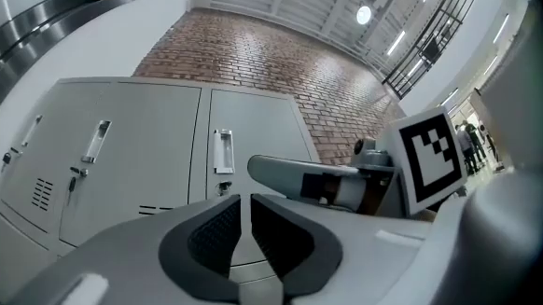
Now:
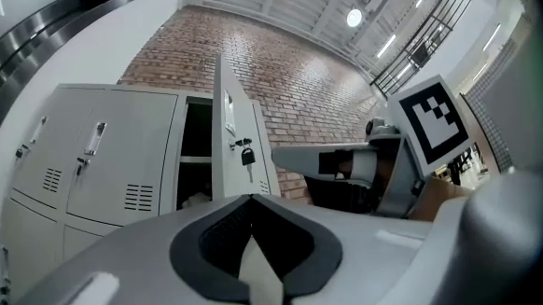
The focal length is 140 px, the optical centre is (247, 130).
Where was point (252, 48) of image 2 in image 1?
[265, 48]
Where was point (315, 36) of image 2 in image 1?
[325, 36]
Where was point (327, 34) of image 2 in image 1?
[336, 33]
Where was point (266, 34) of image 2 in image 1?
[277, 33]
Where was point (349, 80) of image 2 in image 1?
[362, 79]
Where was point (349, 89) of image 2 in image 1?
[364, 87]
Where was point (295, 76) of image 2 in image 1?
[311, 75]
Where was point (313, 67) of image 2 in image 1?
[327, 66]
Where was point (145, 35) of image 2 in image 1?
[154, 35]
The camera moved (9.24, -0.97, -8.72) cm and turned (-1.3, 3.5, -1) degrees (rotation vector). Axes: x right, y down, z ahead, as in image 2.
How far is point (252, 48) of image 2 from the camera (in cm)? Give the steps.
In image 1: (265, 48)
Lens distortion: too large to triangulate
Depth by eye: about 187.5 cm
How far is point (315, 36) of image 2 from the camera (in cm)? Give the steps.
In image 1: (325, 36)
Lens distortion: too large to triangulate
Depth by eye: about 376.4 cm
